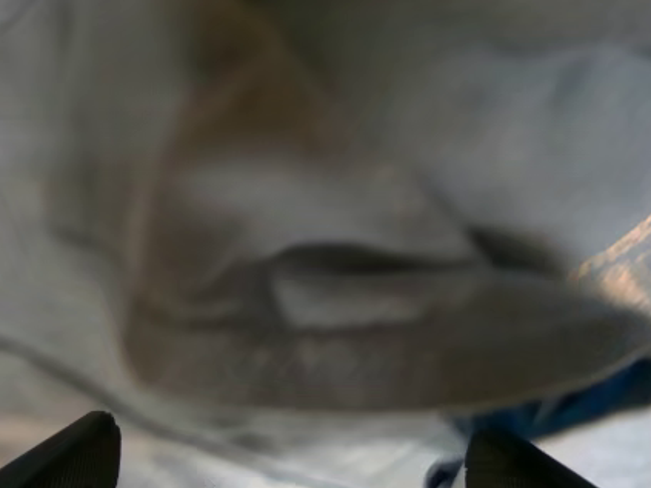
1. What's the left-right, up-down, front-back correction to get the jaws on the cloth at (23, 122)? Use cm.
The move is 5.0 cm to the left, 5.5 cm up and 2.3 cm forward.
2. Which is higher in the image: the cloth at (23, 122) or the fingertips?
In the image, the cloth at (23, 122) appears higher than the fingertips.
